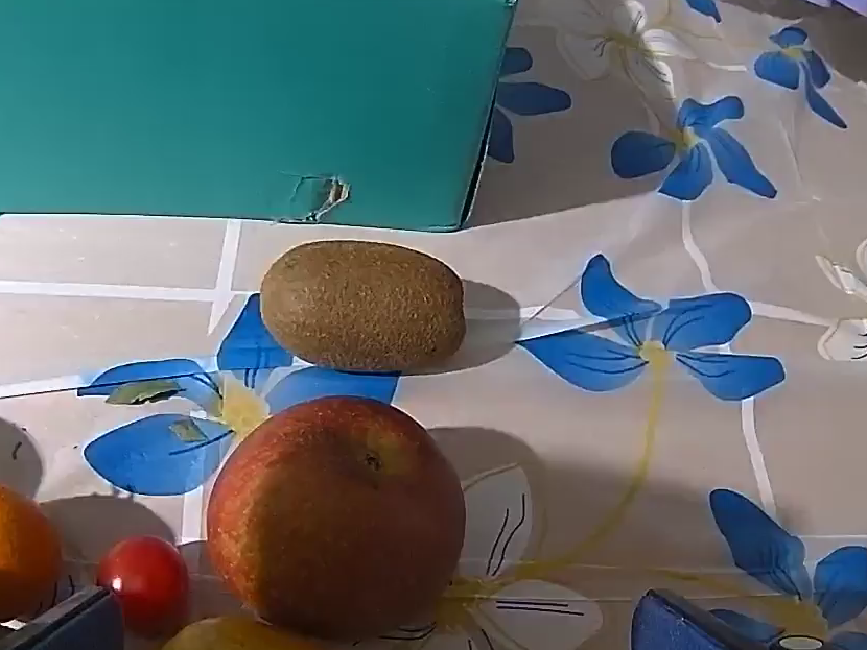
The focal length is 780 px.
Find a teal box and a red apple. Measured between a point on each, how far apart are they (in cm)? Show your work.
Teal box: pixel (257, 15), depth ~ 21.6 cm
Red apple: pixel (338, 505), depth ~ 18.2 cm
Difference in the image plane ~ 14.6 cm
Depth difference = 21.6 - 18.2 = 3.4 cm
Straight-line distance = sqrt(difference in the image plane**2 + depth difference**2) = sqrt(14.6**2 + 3.4**2) = 15.0 cm
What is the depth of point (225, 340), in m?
0.267
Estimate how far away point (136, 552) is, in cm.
20.4
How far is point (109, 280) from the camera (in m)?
0.276
